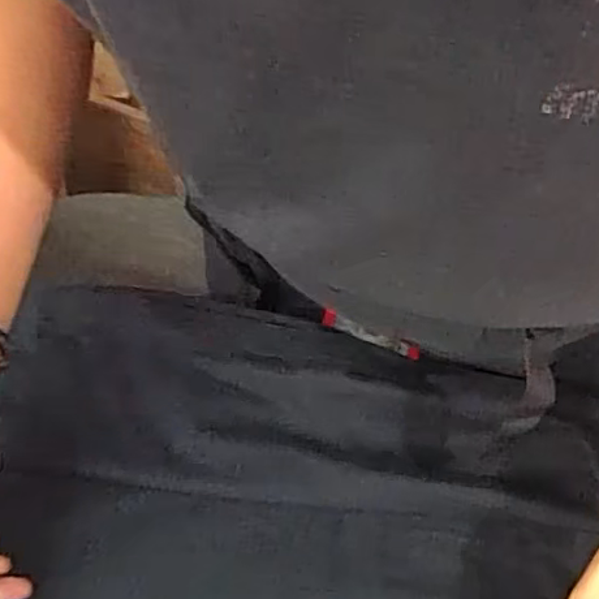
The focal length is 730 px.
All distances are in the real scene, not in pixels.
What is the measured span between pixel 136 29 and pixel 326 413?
0.27 m

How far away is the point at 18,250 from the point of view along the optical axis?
413mm

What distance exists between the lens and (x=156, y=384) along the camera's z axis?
50.4 cm

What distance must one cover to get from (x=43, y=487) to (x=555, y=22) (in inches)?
15.97

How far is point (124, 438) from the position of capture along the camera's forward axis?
48.2cm

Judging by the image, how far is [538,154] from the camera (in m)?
0.23

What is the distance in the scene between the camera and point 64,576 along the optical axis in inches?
17.21

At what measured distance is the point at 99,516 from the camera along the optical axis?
45.6 cm

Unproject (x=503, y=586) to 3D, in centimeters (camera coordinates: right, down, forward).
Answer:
(11.9, 16.8, 39.6)

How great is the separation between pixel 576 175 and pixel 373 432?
0.886 feet

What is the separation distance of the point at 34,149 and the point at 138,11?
0.17m

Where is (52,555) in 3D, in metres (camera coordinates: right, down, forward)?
(-0.144, 0.154, 0.449)

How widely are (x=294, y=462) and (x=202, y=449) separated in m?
0.06

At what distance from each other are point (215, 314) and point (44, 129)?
164 mm

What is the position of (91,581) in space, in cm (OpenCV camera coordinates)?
(-11.9, 16.6, 43.4)

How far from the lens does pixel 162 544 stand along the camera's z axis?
0.44 meters

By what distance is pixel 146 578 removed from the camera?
431 millimetres

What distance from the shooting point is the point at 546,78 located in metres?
0.21
